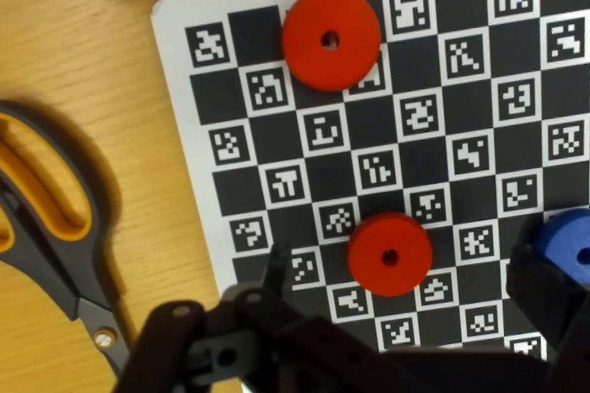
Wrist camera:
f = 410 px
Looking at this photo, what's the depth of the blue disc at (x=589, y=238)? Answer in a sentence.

Its depth is about 6.8 inches.

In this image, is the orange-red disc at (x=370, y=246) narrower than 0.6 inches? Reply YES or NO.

NO

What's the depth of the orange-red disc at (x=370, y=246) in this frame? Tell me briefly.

Depth: 6.7 inches.

